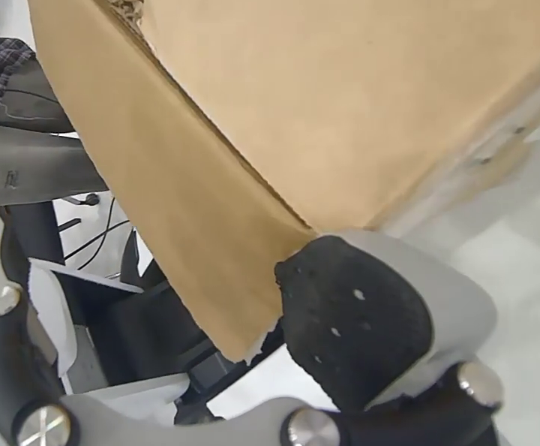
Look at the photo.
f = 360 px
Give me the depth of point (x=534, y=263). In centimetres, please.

21

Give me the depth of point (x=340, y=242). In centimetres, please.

9

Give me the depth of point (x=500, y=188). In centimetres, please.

21

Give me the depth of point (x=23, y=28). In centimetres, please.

201

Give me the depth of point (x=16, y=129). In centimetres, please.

69

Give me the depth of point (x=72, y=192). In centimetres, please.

83

